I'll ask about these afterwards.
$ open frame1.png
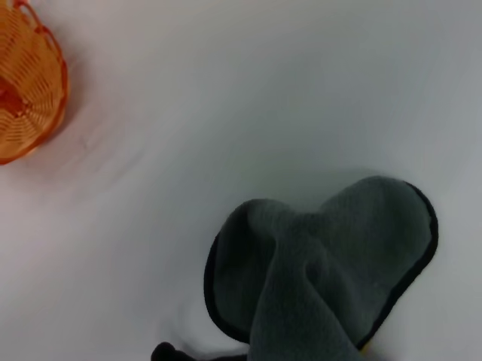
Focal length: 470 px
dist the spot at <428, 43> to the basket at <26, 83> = 30 cm.
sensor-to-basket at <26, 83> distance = 35 cm.
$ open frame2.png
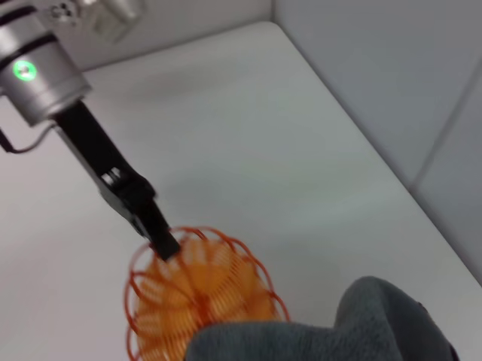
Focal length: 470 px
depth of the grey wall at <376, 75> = 56 cm.
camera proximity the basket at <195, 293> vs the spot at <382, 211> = The basket at <195, 293>.
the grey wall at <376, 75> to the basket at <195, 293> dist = 35 cm.
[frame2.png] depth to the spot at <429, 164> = 54 cm.
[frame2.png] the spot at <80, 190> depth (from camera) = 56 cm.
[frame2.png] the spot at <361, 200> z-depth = 56 cm.
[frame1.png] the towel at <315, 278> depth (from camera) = 25 cm.
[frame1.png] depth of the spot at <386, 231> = 31 cm.
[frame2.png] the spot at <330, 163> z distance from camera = 58 cm.
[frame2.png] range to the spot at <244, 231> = 54 cm.
